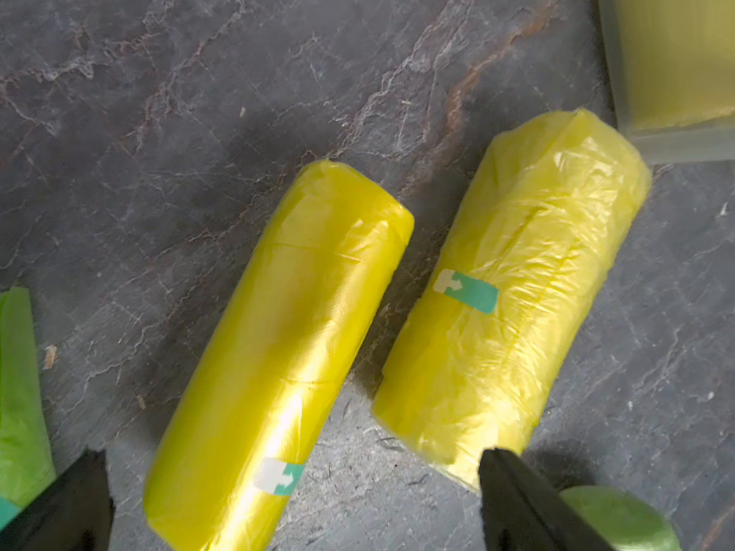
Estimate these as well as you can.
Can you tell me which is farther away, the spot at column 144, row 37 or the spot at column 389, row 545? The spot at column 389, row 545.
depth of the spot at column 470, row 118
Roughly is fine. 21 centimetres.
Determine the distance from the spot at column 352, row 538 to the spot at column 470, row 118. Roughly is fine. 19 centimetres.
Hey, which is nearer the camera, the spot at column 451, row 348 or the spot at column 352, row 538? The spot at column 451, row 348.
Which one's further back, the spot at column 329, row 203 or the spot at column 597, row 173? The spot at column 597, row 173.
